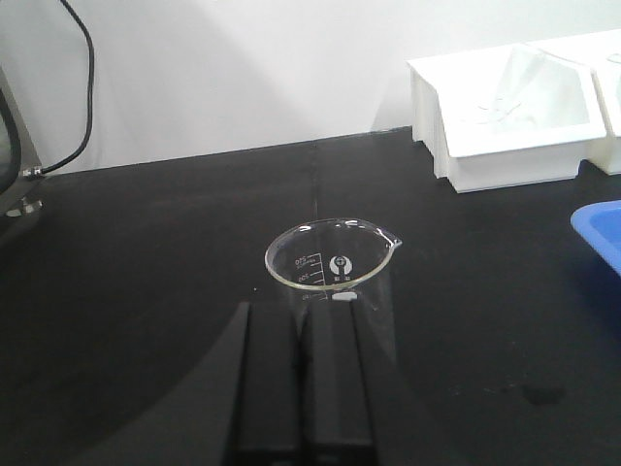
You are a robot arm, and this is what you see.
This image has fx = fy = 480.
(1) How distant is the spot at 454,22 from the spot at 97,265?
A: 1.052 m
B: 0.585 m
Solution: B: 0.585 m
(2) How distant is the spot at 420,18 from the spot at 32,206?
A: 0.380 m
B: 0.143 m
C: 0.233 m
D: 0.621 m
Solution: D: 0.621 m
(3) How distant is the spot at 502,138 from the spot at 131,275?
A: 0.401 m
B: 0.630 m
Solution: A: 0.401 m
